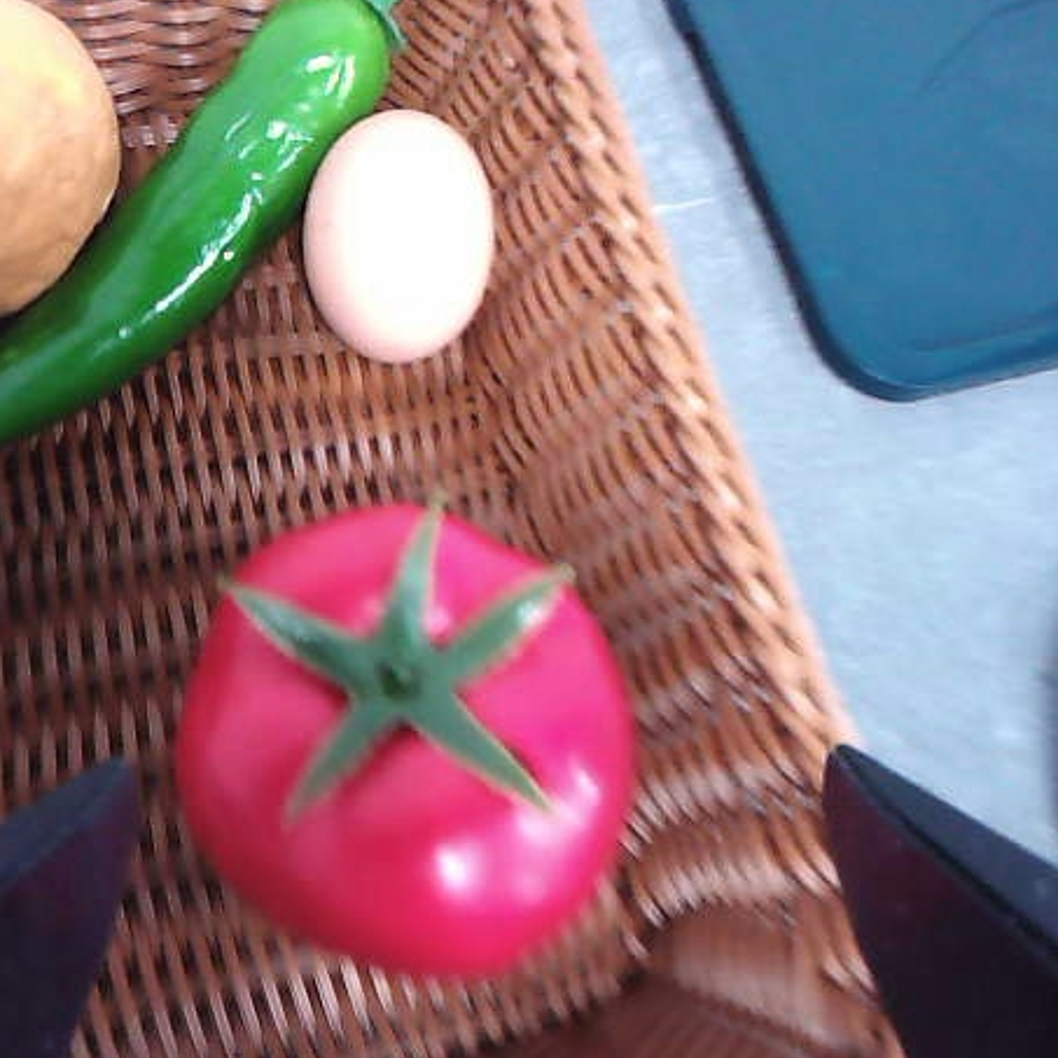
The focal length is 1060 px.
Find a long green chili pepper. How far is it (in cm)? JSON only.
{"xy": [129, 255], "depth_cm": 23.4}
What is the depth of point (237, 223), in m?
0.241
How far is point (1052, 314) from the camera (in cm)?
31.3
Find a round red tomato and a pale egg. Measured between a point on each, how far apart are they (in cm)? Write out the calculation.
Round red tomato: pixel (402, 748), depth: about 16.7 cm
Pale egg: pixel (400, 232), depth: about 23.2 cm
Gap across the image: about 10.0 cm
Depth gap = 23.2 - 16.7 = 6.5 cm
Total distance = sqrt(gap across the image^2 + depth gap^2) = sqrt(10.0^2 + 6.5^2) = 11.9 cm
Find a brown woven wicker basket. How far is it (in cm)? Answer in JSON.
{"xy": [655, 465], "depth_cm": 21.8}
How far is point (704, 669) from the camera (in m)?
0.211
